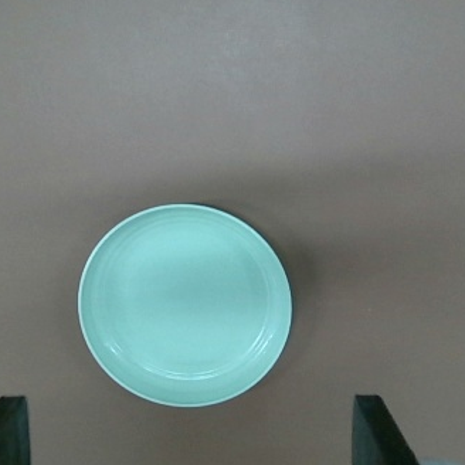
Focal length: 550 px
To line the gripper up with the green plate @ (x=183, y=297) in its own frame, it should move 3 cm left and 6 cm down.
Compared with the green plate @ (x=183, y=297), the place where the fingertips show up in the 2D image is lower.
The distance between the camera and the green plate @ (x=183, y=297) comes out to 53 cm.
